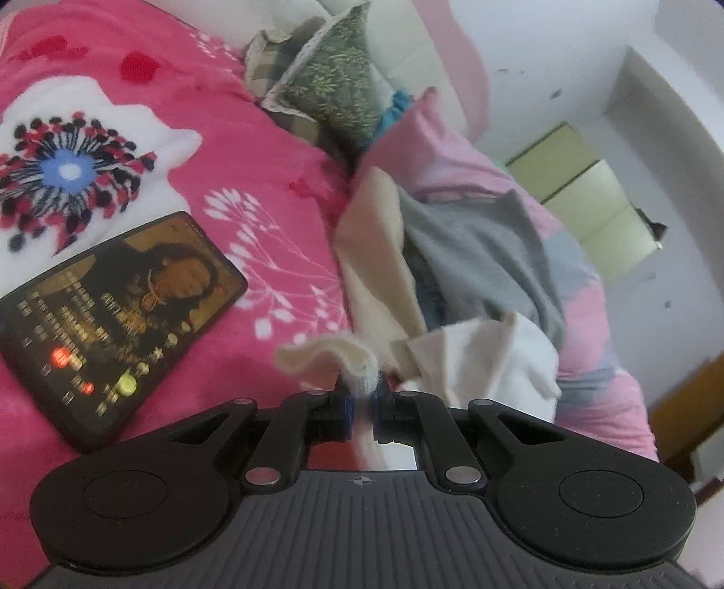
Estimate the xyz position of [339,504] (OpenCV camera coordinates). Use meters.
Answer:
(-0.004, 0.037, 0.054)

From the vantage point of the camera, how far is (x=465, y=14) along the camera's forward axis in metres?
0.816

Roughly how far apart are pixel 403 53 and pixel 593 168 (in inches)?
88.26

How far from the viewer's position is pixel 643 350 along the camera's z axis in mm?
2042

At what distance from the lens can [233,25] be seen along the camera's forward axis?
44.6cm

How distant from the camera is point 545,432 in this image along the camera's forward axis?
0.076 metres

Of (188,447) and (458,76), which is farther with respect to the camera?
(458,76)

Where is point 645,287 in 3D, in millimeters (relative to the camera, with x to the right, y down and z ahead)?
(2305, -101, 2079)

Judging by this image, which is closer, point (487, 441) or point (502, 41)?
point (487, 441)

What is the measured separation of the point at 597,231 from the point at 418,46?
217.9 cm

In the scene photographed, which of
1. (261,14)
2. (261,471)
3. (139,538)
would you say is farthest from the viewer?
(261,14)

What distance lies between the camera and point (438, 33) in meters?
0.854

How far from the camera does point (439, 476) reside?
0.200ft

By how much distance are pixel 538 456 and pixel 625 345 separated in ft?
9.512

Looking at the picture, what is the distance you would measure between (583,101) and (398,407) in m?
2.570

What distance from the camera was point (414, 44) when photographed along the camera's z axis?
0.849 metres

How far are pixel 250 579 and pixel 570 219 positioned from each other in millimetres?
2869

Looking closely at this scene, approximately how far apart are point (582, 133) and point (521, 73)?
1474 mm

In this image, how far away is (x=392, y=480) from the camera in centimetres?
6.1

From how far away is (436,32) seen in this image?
2.784 feet

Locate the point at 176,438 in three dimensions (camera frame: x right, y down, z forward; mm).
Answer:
(-47, 35, 72)

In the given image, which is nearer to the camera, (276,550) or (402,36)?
(276,550)

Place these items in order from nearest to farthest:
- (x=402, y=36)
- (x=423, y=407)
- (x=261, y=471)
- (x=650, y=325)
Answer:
(x=261, y=471) → (x=423, y=407) → (x=402, y=36) → (x=650, y=325)
